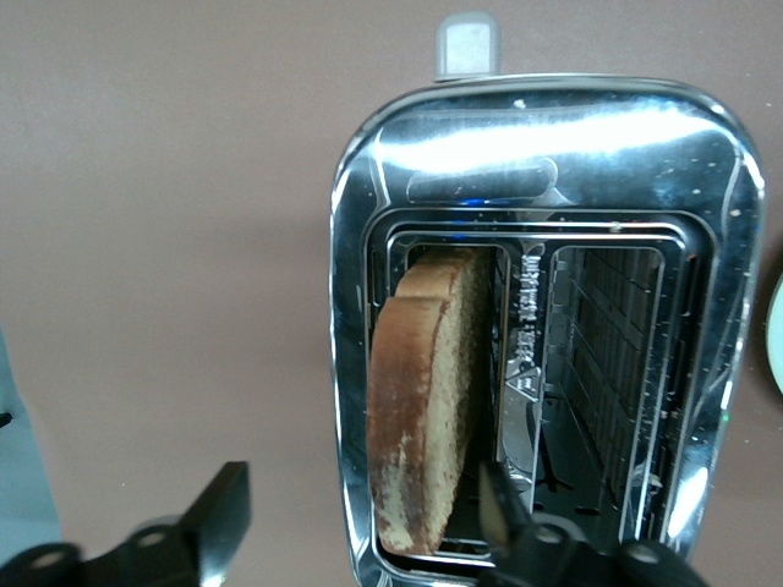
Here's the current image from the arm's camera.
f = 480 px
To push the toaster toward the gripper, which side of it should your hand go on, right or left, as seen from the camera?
Right

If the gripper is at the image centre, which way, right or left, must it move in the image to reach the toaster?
Right

